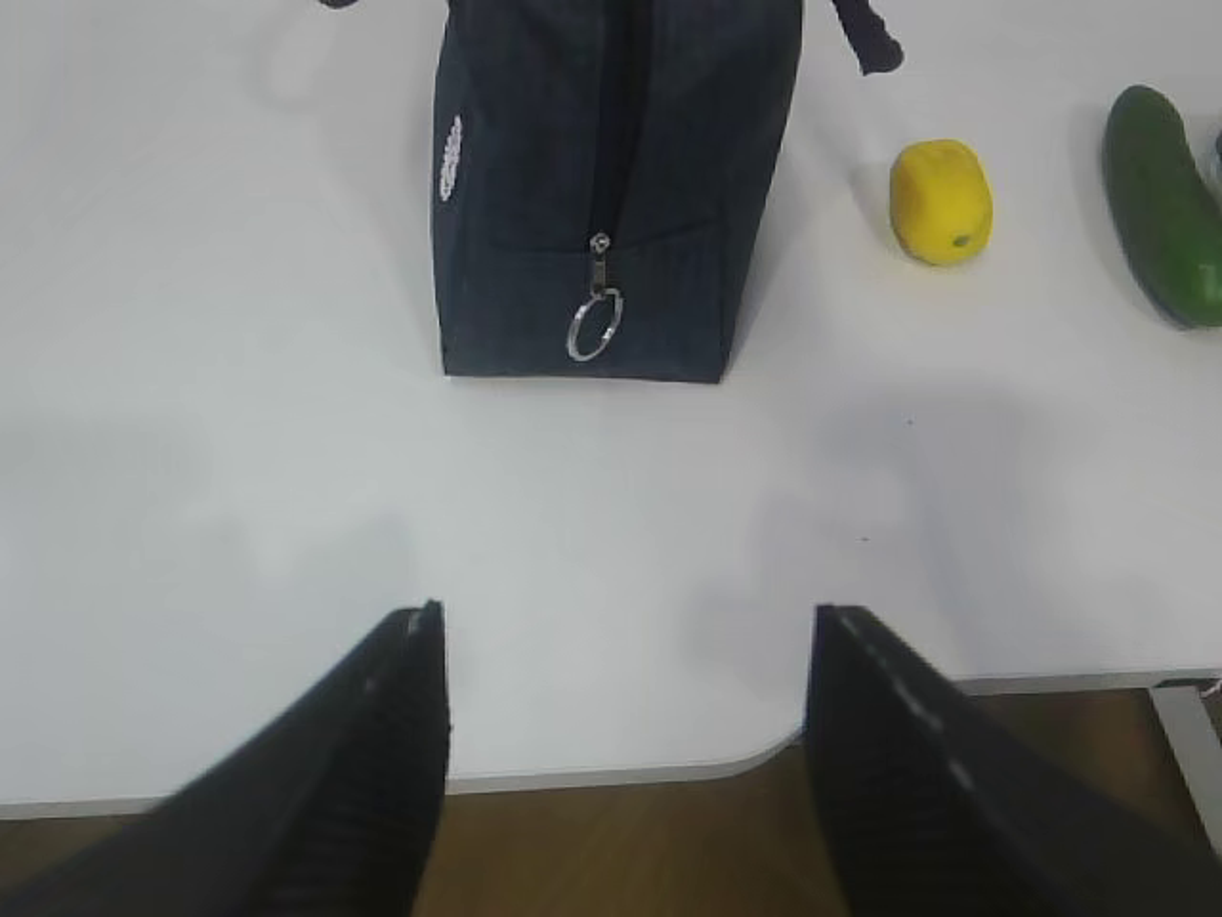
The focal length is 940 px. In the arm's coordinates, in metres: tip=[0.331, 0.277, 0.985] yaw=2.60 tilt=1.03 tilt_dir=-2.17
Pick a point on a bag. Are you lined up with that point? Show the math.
Bag: at (608, 132)
Going straight down, the gripper lands: below the image
Offset right in the image ≈ 0.002 m
Offset up in the image ≈ 0.220 m
Image right, in the arm's axes = (cos(yaw), sin(yaw)) = (cos(2.60), sin(2.60)) = (-0.857, 0.516)
Image up, in the arm's axes = (-sin(yaw), cos(yaw)) = (-0.516, -0.857)
Move = offset right × image right + offset up × image up = 0.002 × (-0.857, 0.516) + 0.220 × (-0.516, -0.857) = (-0.115, -0.188) m
New position = tip + move = (0.331, 0.277) + (-0.115, -0.188) = (0.216, 0.089) m
Length of the move = √((-0.115)² + (-0.188)²) = 0.220 m
Lined up (within 0.02 m)? 0.220 ≥ 0.02, so no
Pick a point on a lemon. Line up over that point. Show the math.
Lemon: at (940, 186)
Going straight down, the gripper lands: below the image
Offset right in the image ≈ 0.176 m
Offset up in the image ≈ 0.334 m
Image right, in the arm's axes = (cos(yaw), sin(yaw)) = (cos(2.60), sin(2.60)) = (-0.857, 0.516)
Image up, in the arm's axes = (-sin(yaw), cos(yaw)) = (-0.516, -0.857)
Move = offset right × image right + offset up × image up = 0.176 × (-0.857, 0.516) + 0.334 × (-0.516, -0.857) = (-0.323, -0.195) m
New position = tip + move = (0.331, 0.277) + (-0.323, -0.195) = (0.008, 0.082) m
Length of the move = √((-0.323)² + (-0.195)²) = 0.377 m
Lined up before the move (within 0.02 m)? 0.377 ≥ 0.02, so no
